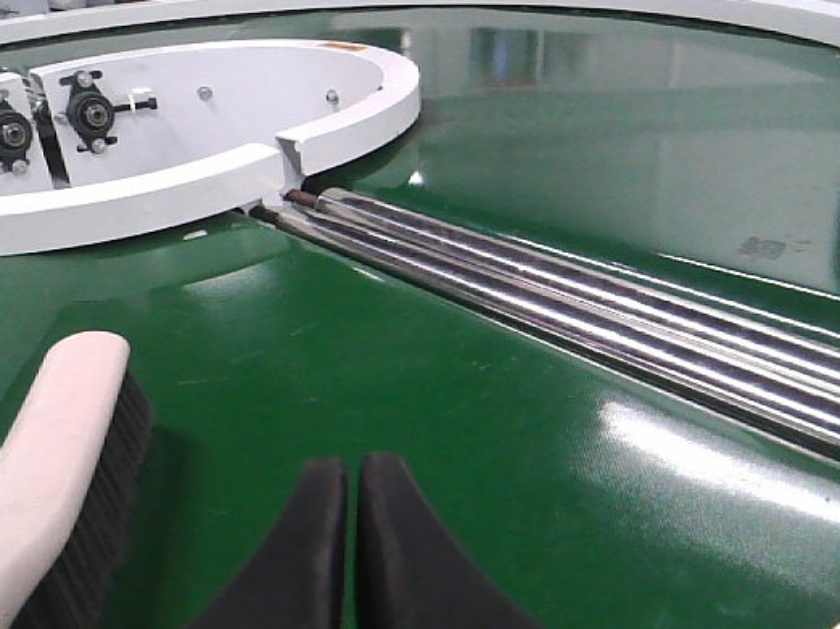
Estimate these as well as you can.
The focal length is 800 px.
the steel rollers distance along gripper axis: 341 mm.
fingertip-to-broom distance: 189 mm.
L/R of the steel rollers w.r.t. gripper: Right.
